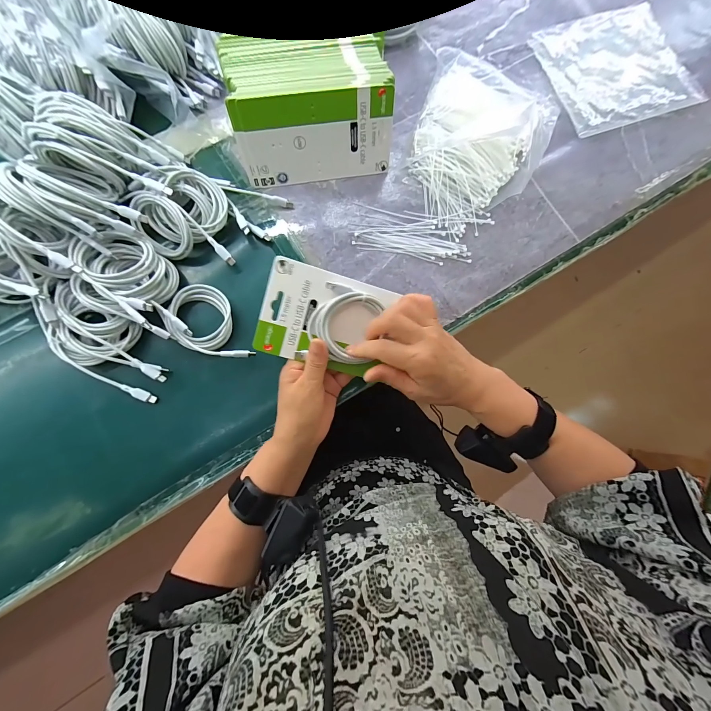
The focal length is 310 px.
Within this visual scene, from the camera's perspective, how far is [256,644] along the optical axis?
19.2cm

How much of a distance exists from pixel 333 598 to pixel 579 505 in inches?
9.85

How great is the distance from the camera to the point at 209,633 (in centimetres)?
25.3

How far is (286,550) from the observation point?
307mm

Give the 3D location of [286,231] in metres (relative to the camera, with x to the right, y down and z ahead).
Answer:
(-0.092, -0.168, 0.414)

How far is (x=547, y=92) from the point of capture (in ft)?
1.513

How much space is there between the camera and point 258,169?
0.404m

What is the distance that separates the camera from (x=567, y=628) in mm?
172

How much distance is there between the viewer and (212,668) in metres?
0.230

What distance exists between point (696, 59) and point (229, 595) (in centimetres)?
100.8

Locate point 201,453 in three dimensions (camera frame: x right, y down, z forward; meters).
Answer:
(-0.192, 0.122, 0.384)

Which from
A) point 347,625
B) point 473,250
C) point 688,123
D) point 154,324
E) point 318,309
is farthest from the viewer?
point 688,123

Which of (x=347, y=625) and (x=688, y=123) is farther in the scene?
(x=688, y=123)

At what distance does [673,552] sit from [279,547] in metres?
0.323

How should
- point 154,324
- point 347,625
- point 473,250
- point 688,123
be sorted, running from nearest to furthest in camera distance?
point 347,625, point 154,324, point 473,250, point 688,123

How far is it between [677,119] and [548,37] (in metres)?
0.235

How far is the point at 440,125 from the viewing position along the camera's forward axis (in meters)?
0.421

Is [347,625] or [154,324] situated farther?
[154,324]

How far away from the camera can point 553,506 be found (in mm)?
327

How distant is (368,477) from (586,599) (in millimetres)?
261

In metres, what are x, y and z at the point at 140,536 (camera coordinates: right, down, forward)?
(-1.266, 1.065, 1.813)

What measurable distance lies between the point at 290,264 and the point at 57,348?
29.8 centimetres

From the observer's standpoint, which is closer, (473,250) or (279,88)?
(279,88)
